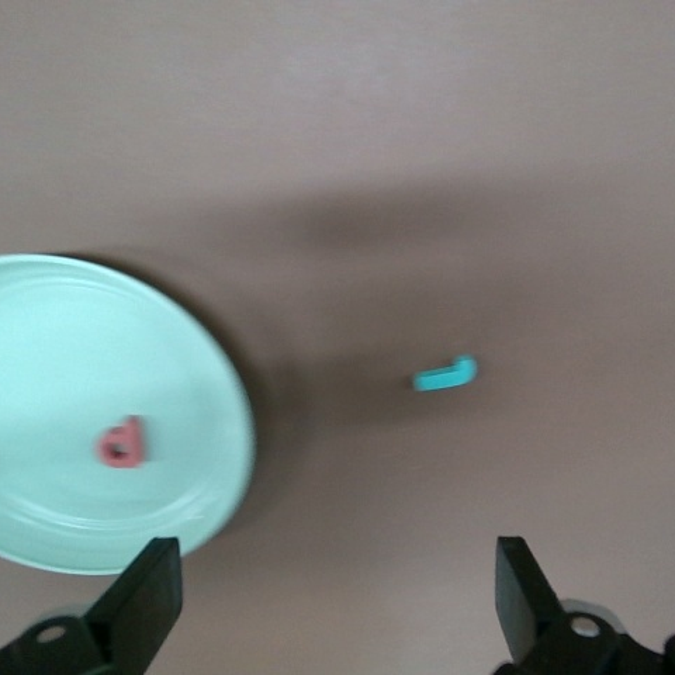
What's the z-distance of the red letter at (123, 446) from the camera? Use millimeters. approx. 323 mm
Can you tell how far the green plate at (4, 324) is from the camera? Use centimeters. approx. 29.1 cm
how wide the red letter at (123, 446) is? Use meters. approx. 0.027 m
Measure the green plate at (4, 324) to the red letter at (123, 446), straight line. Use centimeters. approx. 9.3 cm
